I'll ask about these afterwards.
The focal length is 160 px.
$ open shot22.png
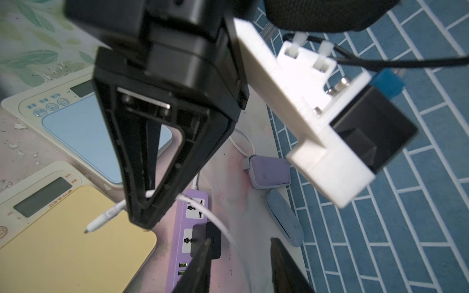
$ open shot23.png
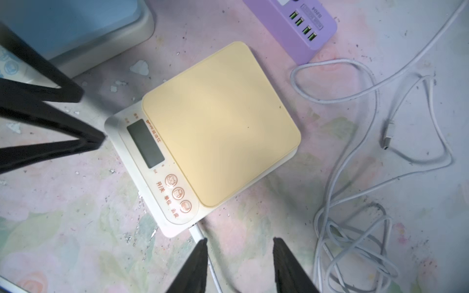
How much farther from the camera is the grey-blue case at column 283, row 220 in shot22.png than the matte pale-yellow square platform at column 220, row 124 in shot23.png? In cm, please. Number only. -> 26.9
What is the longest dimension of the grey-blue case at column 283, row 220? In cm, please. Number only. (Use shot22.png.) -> 16.4
